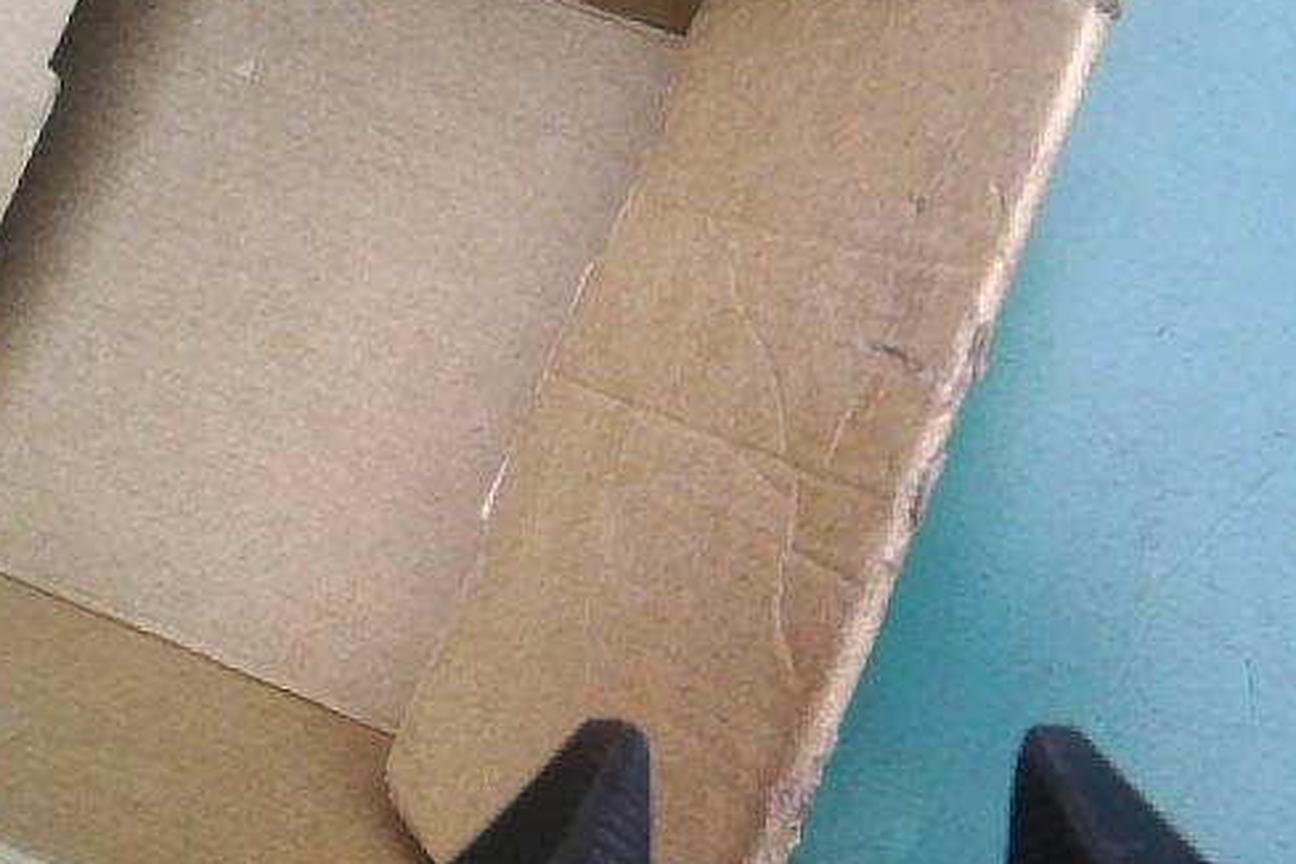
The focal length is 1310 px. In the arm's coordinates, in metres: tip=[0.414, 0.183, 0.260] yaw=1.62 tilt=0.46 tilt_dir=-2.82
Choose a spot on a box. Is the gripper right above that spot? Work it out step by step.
Box: pixel (488, 284)
Spot straight below the gripper: (915, 681)
Gap right in the image ≈ -0.100 m
Gap up in the image ≈ 0.089 m
Image right, in the arm's axes = (cos(yaw), sin(yaw)) = (cos(1.62), sin(1.62)) = (-0.049, 0.999)
Image up, in the arm's axes = (-sin(yaw), cos(yaw)) = (-0.999, -0.049)
Move = gap right × image right + gap up × image up = -0.100 × (-0.049, 0.999) + 0.089 × (-0.999, -0.049) = (-0.084, -0.104) m
Goal = tip + move = (0.414, 0.183) + (-0.084, -0.104) = (0.330, 0.079) m
Distance to move = √((-0.084)² + (-0.104)²) = 0.134 m
Lined up (within 0.02 m)? 0.134 ≥ 0.02, so no
